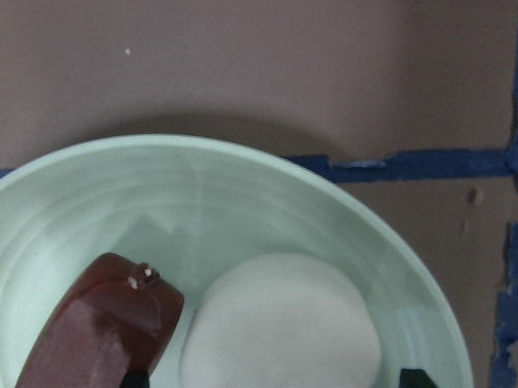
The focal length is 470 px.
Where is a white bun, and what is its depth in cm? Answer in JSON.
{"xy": [279, 337], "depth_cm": 16.6}
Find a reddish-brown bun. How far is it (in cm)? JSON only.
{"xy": [93, 355], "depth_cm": 14.4}
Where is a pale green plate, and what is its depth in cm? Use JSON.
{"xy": [212, 192], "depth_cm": 16.0}
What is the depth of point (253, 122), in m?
0.16
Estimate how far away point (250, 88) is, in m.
0.16
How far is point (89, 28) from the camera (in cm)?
15.8
